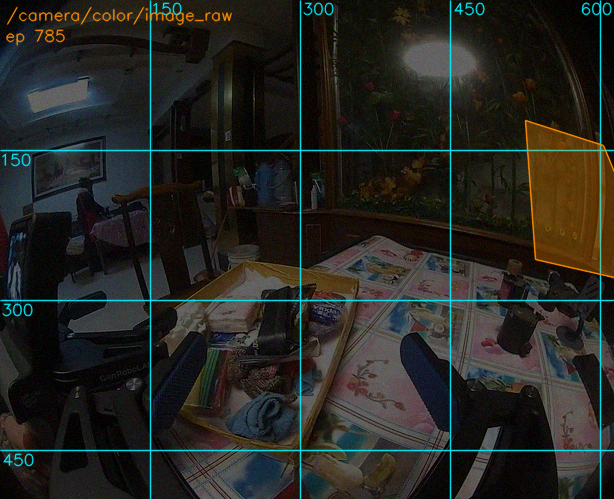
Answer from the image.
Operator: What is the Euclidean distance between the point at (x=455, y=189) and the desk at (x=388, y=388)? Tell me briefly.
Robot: 1.33 m or so.
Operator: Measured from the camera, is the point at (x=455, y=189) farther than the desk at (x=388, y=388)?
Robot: Yep.
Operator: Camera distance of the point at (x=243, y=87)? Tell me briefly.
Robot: Maybe 1.83 m.
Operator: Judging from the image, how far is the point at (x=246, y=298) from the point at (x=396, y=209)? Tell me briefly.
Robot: I'd say 1.29 m.
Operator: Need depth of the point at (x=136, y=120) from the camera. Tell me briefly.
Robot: Looks like 3.31 m.
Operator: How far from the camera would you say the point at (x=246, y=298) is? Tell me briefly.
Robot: 0.33 m from the camera.
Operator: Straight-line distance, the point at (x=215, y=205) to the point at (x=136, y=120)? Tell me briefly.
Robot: Close to 3.62 m.
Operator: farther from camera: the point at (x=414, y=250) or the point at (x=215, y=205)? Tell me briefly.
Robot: The point at (x=215, y=205), by depth.
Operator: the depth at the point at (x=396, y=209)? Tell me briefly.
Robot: I'd estimate 1.37 m.
